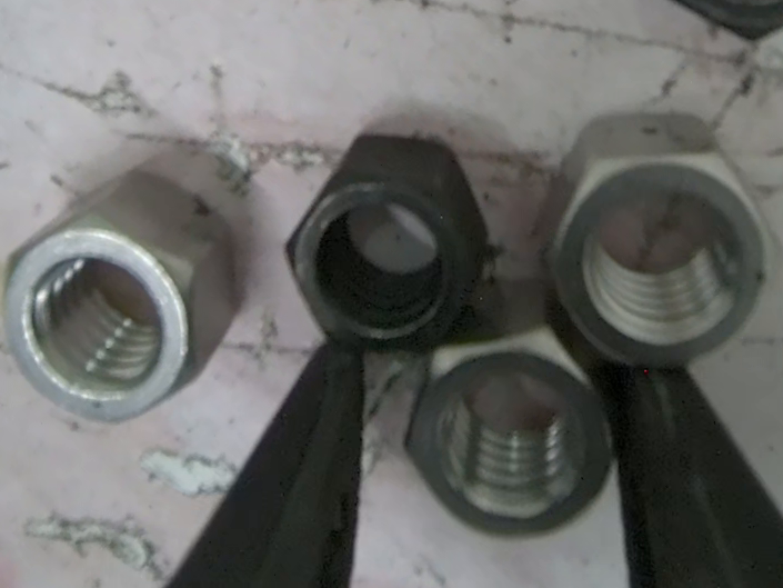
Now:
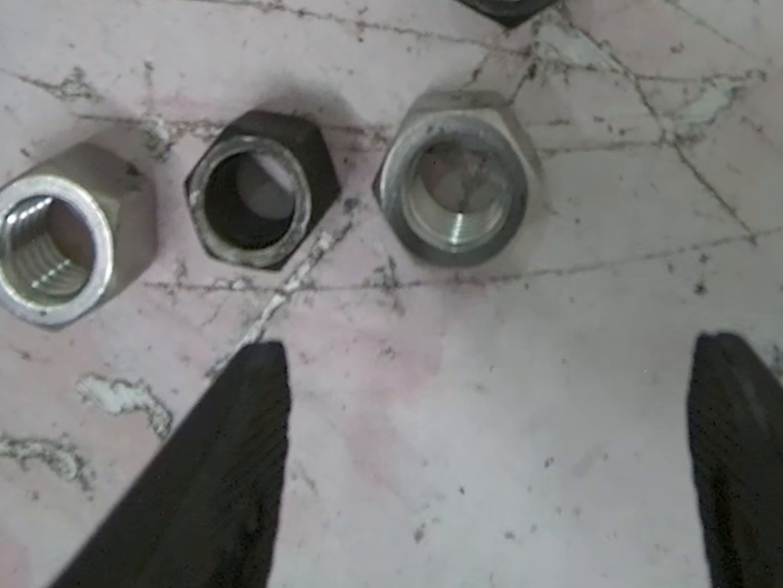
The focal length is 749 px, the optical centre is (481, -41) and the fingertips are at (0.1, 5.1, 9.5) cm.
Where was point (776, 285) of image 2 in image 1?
out of view
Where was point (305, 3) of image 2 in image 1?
out of view
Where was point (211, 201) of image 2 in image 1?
[322, 268]
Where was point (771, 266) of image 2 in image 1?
out of view
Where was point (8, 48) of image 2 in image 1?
[25, 46]
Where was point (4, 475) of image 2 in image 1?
[57, 560]
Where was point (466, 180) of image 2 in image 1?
[649, 224]
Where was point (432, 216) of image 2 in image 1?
[616, 284]
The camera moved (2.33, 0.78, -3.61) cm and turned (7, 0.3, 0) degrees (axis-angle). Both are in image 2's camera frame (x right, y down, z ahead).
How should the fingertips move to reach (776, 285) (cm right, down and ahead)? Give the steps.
Match in image 1: out of view, so can't triangulate
Depth ≈ 12.3 cm
Right of the camera ≈ 4.9 cm
Down from the camera ≈ 5.0 cm
Offset = (right, down, depth) − fingertips = (4.9, 5.0, 12.3) − (0.1, 5.1, 9.5) = (4.8, -0.1, 2.8) cm
Would the fingertips close on that exact spot? no
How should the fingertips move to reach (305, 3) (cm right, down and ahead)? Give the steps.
Match in image 1: out of view, so can't triangulate
Depth ≈ 12.7 cm
Right of the camera = (x − centre x) × depth ÷ focal length = (305 − 481) × 12.7 ÷ 749 = -3.0 cm
Down from the camera = (y − centre y) × depth ÷ focal length = (3 − (-41)) × 12.7 ÷ 749 = 0.7 cm
Offset = (right, down, depth) − fingertips = (-3.0, 0.7, 12.7) − (0.1, 5.1, 9.5) = (-3.1, -4.4, 3.2) cm
Would the fingertips close on that exact spot? no
